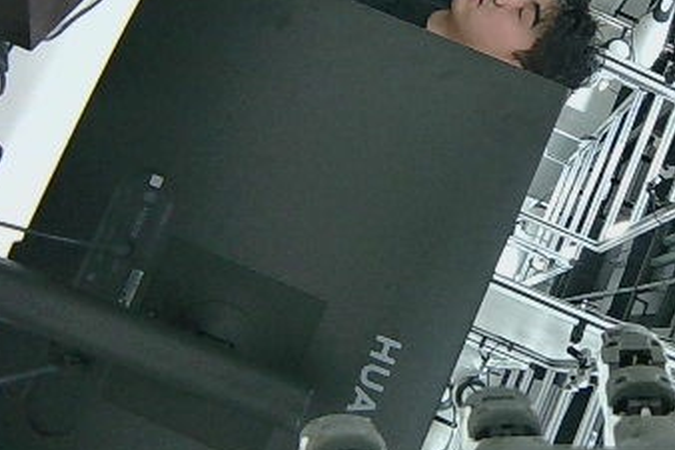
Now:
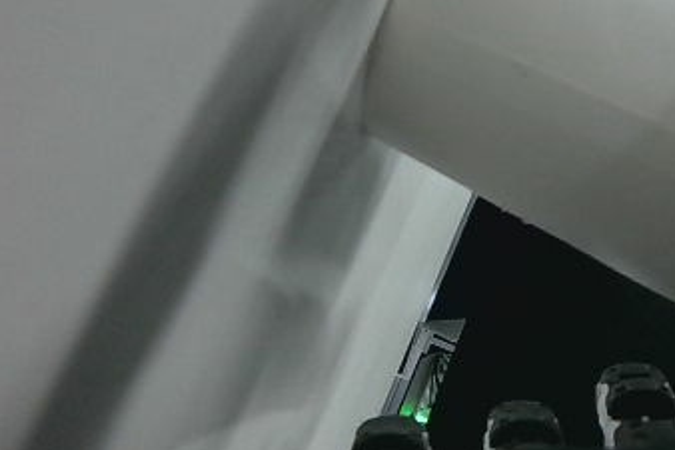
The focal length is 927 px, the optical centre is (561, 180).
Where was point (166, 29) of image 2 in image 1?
out of view
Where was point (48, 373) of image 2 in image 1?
out of view
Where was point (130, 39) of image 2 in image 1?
out of view
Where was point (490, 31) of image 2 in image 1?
out of view
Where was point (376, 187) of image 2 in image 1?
out of view
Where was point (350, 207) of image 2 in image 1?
out of view
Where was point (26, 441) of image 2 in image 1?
out of view
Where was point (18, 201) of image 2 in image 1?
out of view
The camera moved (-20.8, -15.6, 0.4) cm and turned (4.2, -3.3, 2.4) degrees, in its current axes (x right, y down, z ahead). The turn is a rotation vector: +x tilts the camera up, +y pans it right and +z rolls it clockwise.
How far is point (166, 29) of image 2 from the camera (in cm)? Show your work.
Same point in image 1: out of view, so can't triangulate
Estimated depth ≈ 8.5 cm
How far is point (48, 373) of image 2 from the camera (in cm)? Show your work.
Same point in image 1: out of view, so can't triangulate
Estimated depth ≈ 8.8 cm
